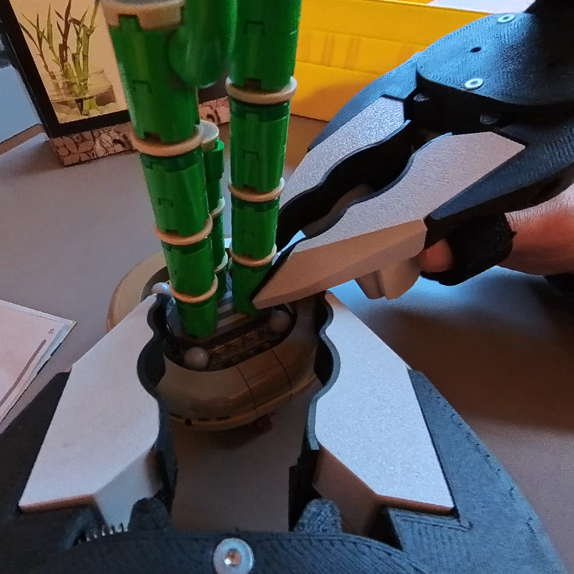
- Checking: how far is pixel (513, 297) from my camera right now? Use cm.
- 24.8 centimeters
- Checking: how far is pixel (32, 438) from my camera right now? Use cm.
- 6.3 centimeters
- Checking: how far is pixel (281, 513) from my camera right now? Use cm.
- 13.9 centimeters
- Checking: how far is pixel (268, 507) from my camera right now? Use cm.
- 14.0 centimeters
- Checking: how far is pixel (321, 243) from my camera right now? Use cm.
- 12.6 centimeters
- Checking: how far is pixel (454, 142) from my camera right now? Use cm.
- 13.7 centimeters
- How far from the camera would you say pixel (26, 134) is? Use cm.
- 33.3 centimeters
